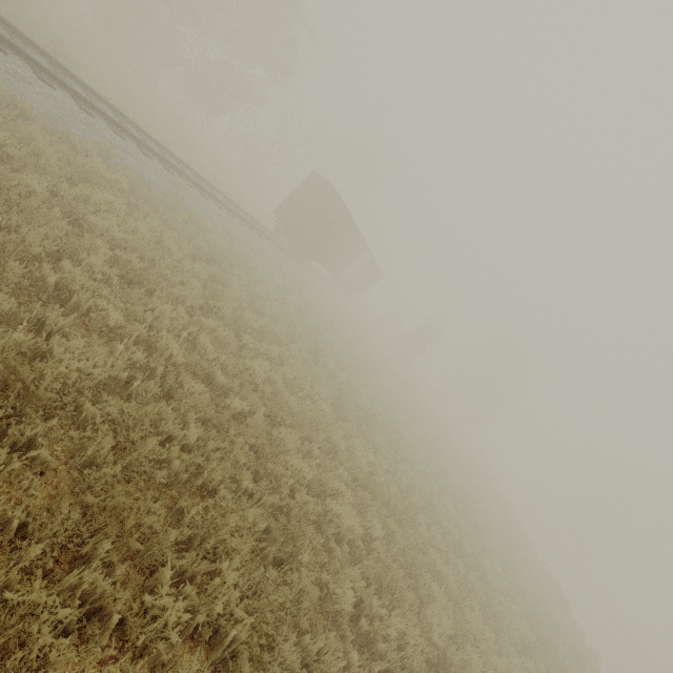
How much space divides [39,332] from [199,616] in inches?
149

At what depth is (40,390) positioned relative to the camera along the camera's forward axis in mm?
3100

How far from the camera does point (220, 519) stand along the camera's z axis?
153 inches

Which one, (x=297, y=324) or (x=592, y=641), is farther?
(x=592, y=641)

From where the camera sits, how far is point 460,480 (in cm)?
1850

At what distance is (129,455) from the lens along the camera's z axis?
3.76m

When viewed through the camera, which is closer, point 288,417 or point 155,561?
point 155,561

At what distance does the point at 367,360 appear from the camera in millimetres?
21484

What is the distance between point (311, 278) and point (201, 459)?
2241 cm

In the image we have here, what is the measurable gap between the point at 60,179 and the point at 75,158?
177 cm

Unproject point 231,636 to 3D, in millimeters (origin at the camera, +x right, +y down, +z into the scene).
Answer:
(-999, 2867, 3213)

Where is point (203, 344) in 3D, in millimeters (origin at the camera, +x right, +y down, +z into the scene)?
(-2461, 146, 6227)

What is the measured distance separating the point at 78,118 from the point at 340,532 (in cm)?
1171

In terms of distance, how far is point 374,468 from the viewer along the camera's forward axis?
998 centimetres

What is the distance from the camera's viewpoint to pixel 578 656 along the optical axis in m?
12.7

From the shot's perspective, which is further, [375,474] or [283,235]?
[283,235]

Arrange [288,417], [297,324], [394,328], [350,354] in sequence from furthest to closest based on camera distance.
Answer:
[394,328] → [350,354] → [297,324] → [288,417]

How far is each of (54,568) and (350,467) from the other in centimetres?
633

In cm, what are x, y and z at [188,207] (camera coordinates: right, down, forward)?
(-528, -461, 1203)

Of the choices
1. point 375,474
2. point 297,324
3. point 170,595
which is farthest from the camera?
point 297,324
